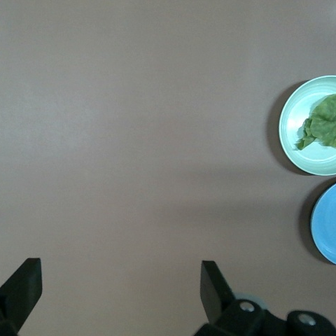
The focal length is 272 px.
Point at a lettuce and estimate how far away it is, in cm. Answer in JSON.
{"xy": [333, 121], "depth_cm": 54.3}
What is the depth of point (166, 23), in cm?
54.0
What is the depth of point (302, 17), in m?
0.541
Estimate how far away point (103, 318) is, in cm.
59.8
